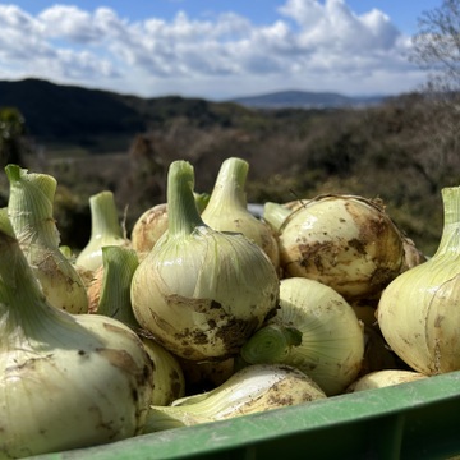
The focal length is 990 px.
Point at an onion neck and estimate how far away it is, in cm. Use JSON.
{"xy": [9, 289], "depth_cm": 48.7}
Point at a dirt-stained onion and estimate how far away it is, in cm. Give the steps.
Position in the image: (341, 244)
Edge pixels: (279, 230), (403, 260)
Span in pixels = √((403 - 279)² + (260 - 230)²) = 128 px
True span ≈ 8.4 cm
Depth = focal length · true span / span in pixels = 990 · 8.4 / 128 = 65.0 cm
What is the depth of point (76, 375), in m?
0.47
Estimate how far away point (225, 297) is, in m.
0.55
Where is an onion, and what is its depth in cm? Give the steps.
Position in the image: (202, 281)
Edge pixels: (174, 164), (220, 358)
Span in pixels = √((220 - 174)² + (358 - 164)²) = 199 px
True span ≈ 11.3 cm
Depth = focal length · true span / span in pixels = 990 · 11.3 / 199 = 56.2 cm
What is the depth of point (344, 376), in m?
0.60
